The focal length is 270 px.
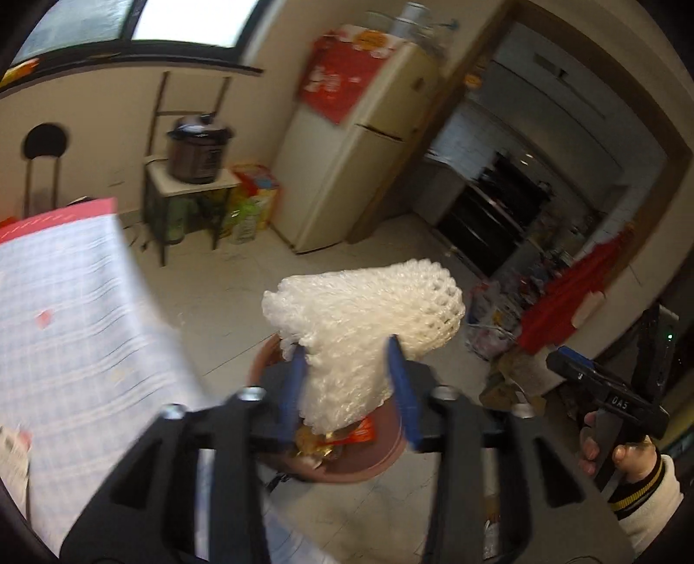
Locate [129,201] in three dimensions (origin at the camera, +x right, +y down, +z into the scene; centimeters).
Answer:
(-117.1, -41.1, 103.4)

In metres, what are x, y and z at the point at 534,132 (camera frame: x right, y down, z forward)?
(2.156, -1.670, 2.169)

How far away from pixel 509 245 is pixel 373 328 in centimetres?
302.6

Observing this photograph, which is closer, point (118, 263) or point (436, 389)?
point (436, 389)

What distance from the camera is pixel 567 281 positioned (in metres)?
1.253

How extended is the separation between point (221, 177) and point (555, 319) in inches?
79.07

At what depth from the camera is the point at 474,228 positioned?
2737mm

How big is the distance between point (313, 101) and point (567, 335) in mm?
2052

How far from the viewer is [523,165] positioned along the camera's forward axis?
2.533 metres

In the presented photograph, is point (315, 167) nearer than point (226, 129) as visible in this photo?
No

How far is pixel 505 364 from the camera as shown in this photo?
4.996 ft

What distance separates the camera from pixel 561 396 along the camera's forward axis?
2058 millimetres

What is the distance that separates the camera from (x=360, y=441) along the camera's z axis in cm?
39.8

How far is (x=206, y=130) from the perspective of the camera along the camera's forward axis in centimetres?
80.8

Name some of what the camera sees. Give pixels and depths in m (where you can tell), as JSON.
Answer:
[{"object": "brown trash bin", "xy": [390, 451], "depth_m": 0.330}, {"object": "white foam fruit net", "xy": [369, 321]}]

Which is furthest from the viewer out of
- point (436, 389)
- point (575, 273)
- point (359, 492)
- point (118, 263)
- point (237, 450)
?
point (575, 273)

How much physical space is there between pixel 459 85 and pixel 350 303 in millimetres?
1777

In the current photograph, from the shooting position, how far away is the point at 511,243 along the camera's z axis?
8.294 feet
